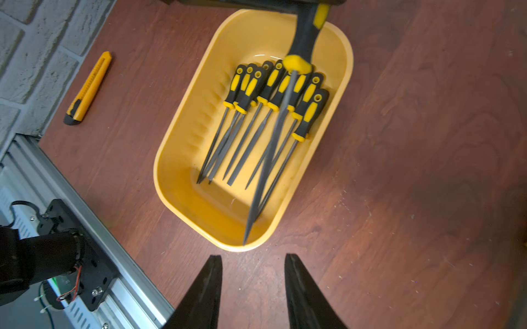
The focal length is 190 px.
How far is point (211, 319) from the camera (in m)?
0.066
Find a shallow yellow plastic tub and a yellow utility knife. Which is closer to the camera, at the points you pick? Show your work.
Shallow yellow plastic tub: pixel (253, 37), depth ≈ 25.0 cm
Yellow utility knife: pixel (77, 110), depth ≈ 35.7 cm
Comparison: 25.0 < 35.7
Answer: shallow yellow plastic tub
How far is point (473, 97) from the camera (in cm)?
20.3
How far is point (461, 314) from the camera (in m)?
0.184
